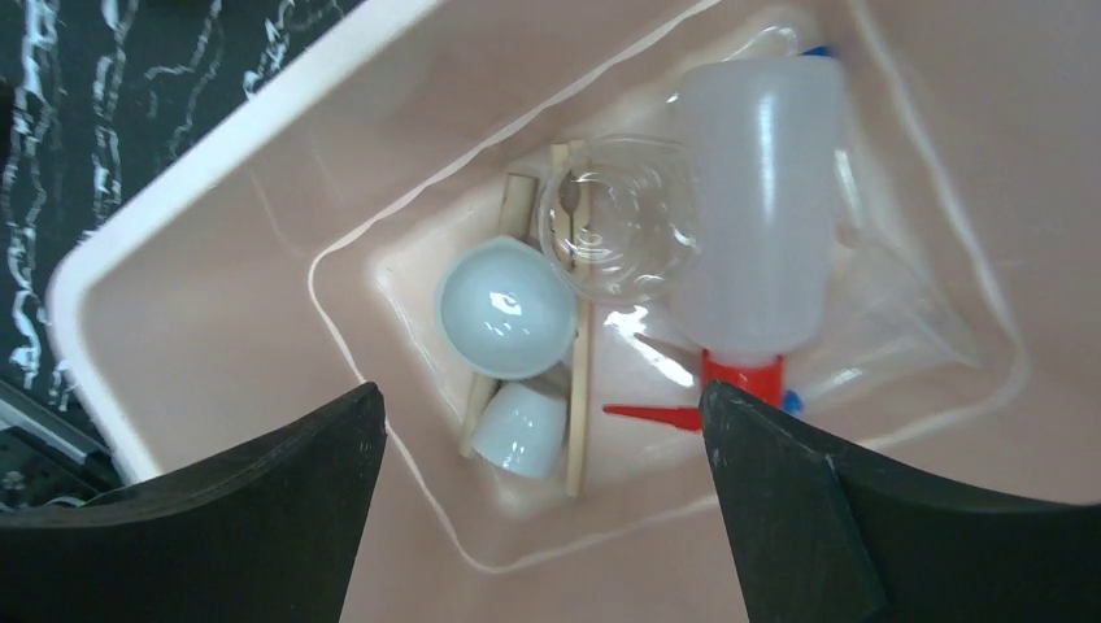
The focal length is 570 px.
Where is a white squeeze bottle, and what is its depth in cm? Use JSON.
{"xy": [758, 107], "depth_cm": 19.3}
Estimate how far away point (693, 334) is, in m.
0.239
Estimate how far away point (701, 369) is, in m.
0.268
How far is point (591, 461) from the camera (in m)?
0.303
